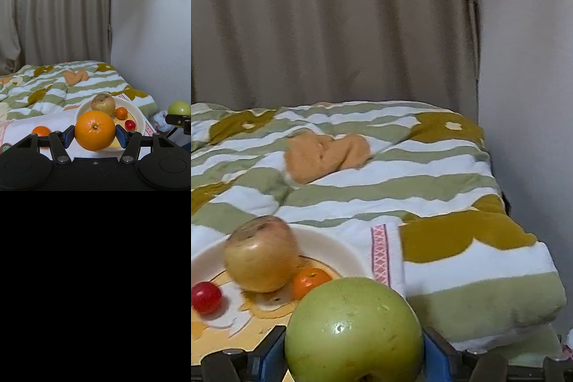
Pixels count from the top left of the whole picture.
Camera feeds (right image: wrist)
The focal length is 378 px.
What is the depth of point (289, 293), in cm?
34.8
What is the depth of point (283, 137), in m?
1.05
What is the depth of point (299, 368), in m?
0.12
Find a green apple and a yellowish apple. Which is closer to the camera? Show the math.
Green apple: at (354, 344), depth ≈ 11.3 cm
Yellowish apple: at (261, 258), depth ≈ 31.4 cm
Depths: 11.3 < 31.4
Closer to the camera: green apple
